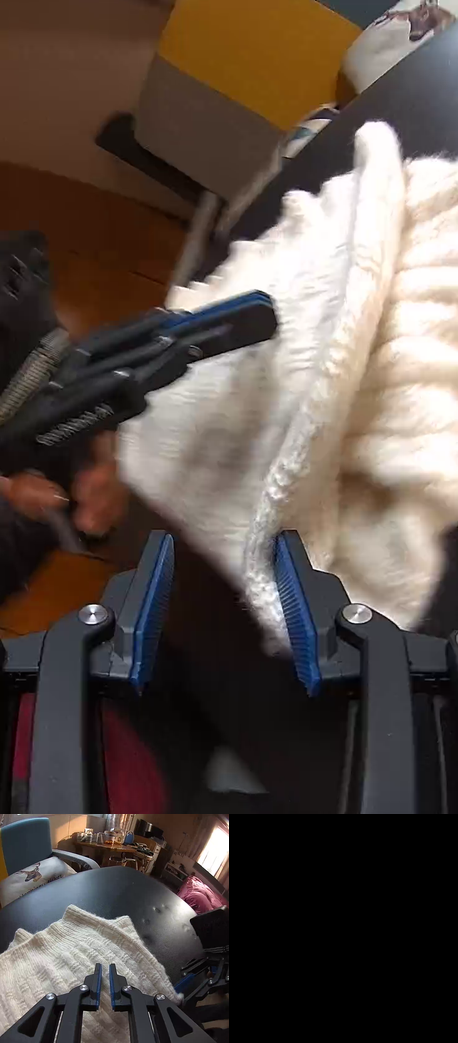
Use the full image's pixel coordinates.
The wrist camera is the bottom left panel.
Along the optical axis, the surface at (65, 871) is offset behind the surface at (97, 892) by 25 centimeters.
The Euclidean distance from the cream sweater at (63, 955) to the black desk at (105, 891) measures 24 centimeters.
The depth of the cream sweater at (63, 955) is 14 centimeters.
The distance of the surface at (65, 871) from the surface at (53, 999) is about 69 centimeters.
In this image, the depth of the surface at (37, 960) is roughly 13 centimeters.
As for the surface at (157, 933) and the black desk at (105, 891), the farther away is the black desk at (105, 891).
